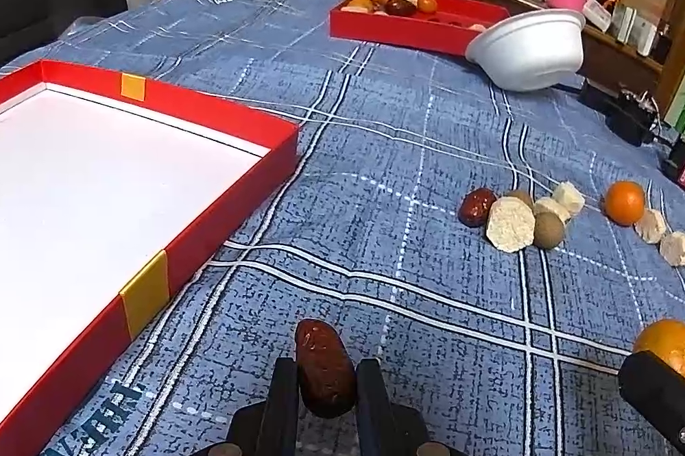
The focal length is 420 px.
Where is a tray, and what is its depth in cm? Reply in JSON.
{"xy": [38, 220], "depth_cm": 18.4}
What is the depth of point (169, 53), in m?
0.36
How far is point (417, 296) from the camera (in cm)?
18.7
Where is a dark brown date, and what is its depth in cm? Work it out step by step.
Location: (328, 377)
Edges: (299, 371), (352, 364)
Size in pixels = sqrt((352 - 299)**2 + (371 - 364)**2) = 53 px
Actual size ~ 1.5 cm
Depth = focal length * actual size / size in pixels = 420 * 1.5 / 53 = 11.9 cm
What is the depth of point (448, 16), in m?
0.56
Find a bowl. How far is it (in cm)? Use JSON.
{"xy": [526, 53], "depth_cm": 34.0}
